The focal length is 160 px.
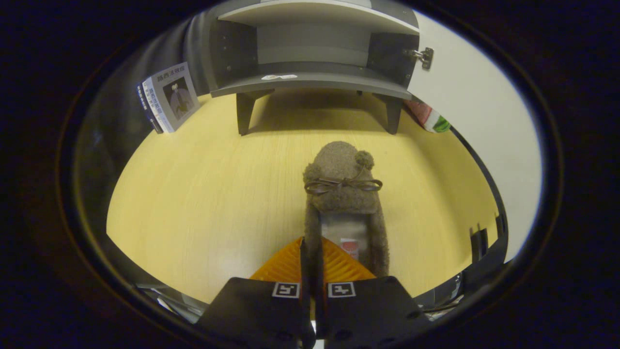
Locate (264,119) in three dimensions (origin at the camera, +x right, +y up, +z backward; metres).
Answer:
(-0.111, 0.157, -0.319)

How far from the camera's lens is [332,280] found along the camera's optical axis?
0.264 ft

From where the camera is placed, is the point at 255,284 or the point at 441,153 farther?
the point at 441,153

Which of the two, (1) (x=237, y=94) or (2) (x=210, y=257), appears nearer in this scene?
(2) (x=210, y=257)

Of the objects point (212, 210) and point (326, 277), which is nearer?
point (326, 277)

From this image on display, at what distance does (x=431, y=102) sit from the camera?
0.538ft

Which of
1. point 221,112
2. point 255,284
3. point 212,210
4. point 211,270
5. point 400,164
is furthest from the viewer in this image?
point 221,112

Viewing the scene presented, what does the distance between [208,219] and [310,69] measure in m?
0.374

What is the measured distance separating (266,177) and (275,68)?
284 mm

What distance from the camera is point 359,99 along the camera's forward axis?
404mm

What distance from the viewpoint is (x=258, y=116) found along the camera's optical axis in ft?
1.068

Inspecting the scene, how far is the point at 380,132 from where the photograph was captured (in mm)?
315

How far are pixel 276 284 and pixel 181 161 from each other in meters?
0.342

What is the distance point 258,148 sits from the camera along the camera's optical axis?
0.882 feet

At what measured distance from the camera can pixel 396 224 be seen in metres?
0.201

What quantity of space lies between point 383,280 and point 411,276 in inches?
6.56

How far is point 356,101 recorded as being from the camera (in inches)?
15.41

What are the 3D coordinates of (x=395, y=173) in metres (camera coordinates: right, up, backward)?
(0.141, 0.016, -0.251)

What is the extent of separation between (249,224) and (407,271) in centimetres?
23.9

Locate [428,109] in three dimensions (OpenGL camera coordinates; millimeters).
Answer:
(330, 237, -325)

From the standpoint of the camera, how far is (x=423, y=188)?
0.772 feet

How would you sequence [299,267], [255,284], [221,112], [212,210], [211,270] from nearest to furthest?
[255,284] → [299,267] → [211,270] → [212,210] → [221,112]

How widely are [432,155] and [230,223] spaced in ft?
1.392
